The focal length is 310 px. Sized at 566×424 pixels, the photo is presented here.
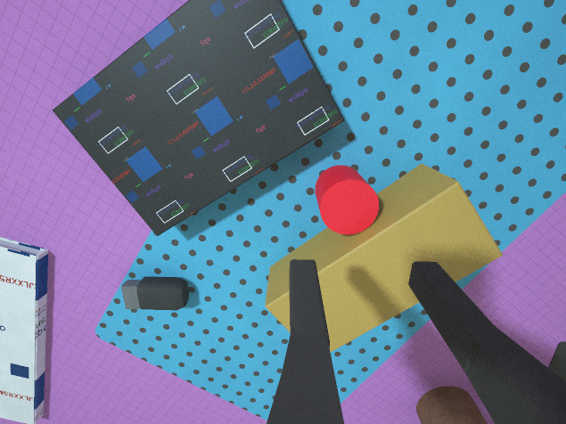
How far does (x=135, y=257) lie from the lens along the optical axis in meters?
0.242

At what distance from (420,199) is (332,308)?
0.277 feet

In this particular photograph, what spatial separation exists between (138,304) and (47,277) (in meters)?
0.084

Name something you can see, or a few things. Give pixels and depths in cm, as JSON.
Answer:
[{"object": "box", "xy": [200, 106], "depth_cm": 17.6}, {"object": "block", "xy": [387, 255], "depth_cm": 17.7}, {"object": "cylinder", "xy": [346, 200], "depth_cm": 17.8}, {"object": "plug", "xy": [155, 293], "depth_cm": 23.1}]

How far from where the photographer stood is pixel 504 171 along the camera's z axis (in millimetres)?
210

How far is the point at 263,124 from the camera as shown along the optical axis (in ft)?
0.585

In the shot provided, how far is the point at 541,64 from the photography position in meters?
0.186

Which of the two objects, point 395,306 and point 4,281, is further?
point 4,281

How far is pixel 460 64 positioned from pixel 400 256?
0.407ft

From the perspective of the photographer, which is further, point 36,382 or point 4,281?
point 36,382

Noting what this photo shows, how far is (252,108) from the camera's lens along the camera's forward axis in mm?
175

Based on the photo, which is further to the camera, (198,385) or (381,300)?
(198,385)

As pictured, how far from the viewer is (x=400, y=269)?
180 millimetres

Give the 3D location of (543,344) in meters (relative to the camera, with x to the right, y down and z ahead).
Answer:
(0.223, 0.113, 0.261)

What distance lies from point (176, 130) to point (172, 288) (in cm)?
11.9

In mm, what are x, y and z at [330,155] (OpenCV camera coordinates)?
(32, -39, 209)

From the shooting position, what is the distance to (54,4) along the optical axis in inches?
7.20

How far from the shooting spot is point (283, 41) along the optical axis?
0.163m
